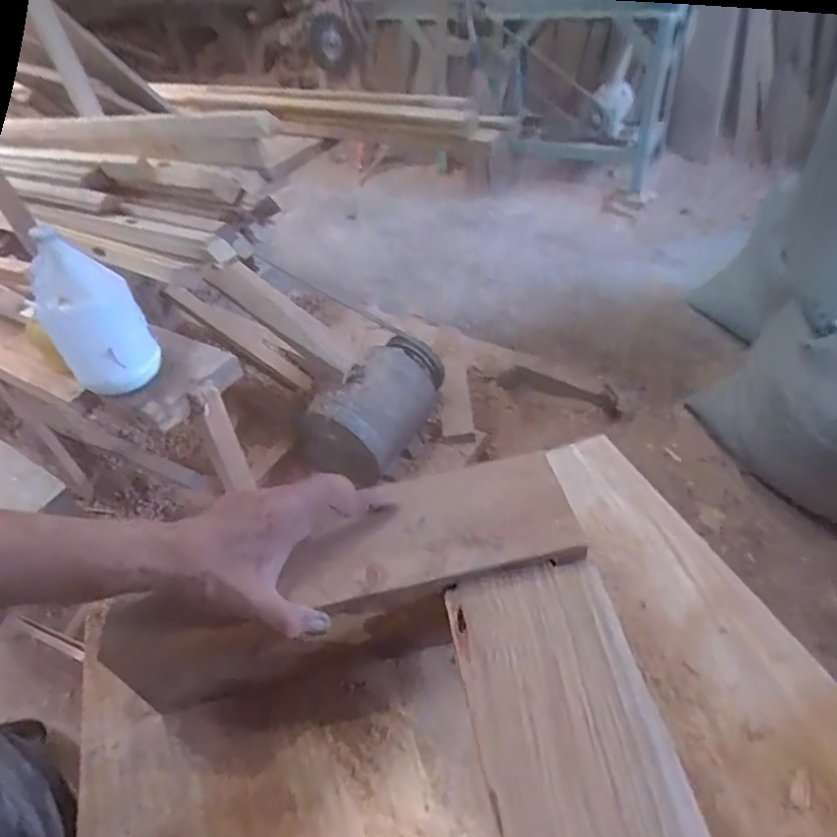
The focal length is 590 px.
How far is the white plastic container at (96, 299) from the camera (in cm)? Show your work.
Edge pixels: (34, 225), (140, 389)
Actual size ≈ 35.2 cm
Size in pixels = √((140 − 34)² + (389 − 225)²) = 195 px
Depth = focal length × actual size / size in pixels = 590 × 35.2 / 195 = 106.5 cm
